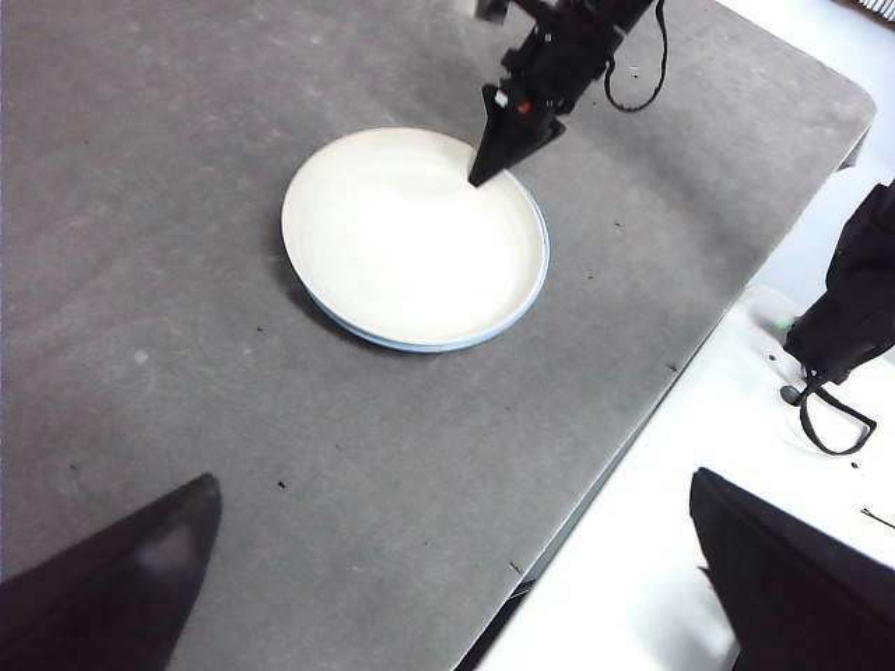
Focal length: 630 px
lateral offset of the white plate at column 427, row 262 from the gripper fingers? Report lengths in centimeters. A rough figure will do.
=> 3 to the left
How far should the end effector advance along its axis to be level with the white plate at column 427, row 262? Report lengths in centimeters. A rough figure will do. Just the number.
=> 41
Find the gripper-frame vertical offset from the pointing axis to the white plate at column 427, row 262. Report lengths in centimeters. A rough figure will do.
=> 6 down
